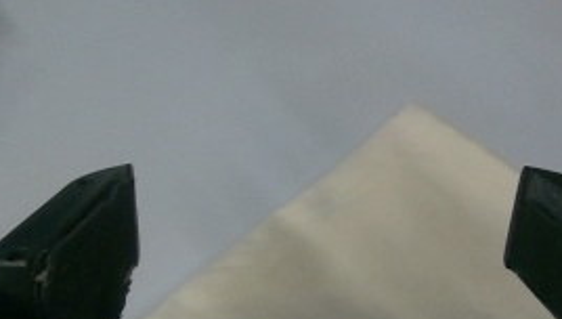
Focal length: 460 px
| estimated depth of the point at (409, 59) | 27.5 centimeters |
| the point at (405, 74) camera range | 26.8 centimeters |
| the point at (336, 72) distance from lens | 27.6 centimeters |
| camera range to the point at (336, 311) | 19.9 centimeters |
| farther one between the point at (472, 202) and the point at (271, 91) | the point at (271, 91) |
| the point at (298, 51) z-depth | 28.8 centimeters |
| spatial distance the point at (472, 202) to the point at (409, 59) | 9.8 centimeters |
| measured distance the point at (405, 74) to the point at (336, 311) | 14.4 centimeters |
